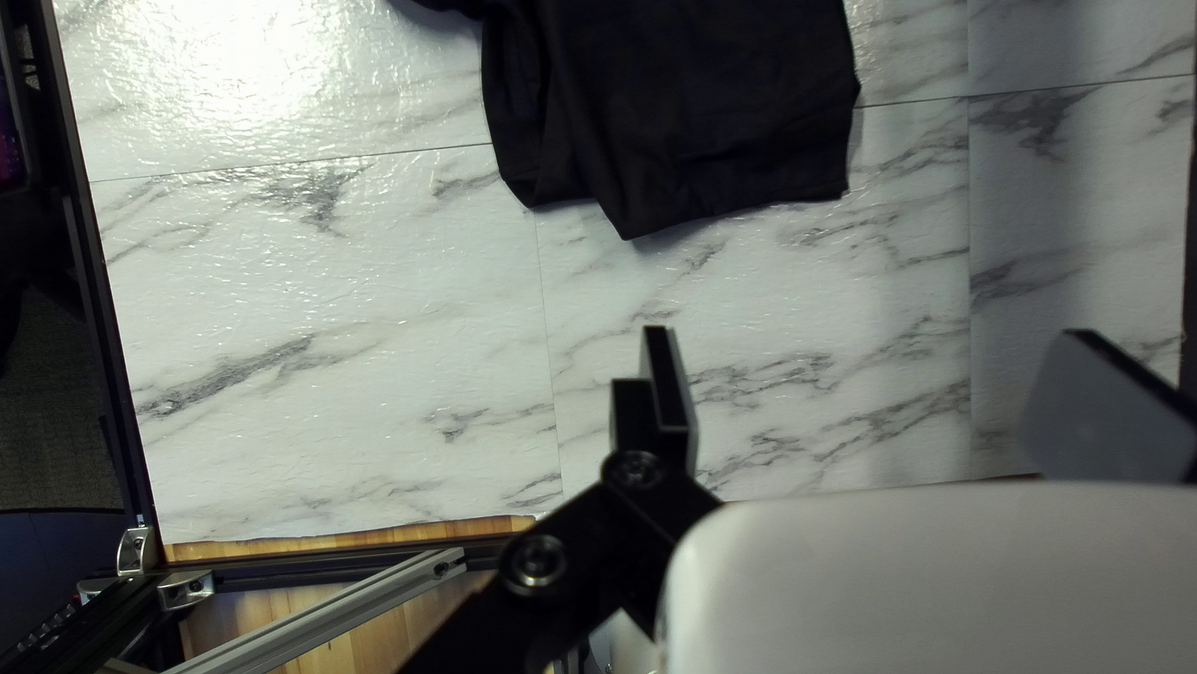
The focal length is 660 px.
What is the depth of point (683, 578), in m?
0.074
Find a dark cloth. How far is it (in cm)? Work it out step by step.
Pixel: (671, 102)
Opposite edges: (487, 119), (850, 119)
Size in the image = 850 - 487 = 363 px
Real size: about 24.7 cm
Depth = focal length * real size / size in the image = 660 * 24.7 / 363 = 44.9 cm
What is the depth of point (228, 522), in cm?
49.5
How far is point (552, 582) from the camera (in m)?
0.092
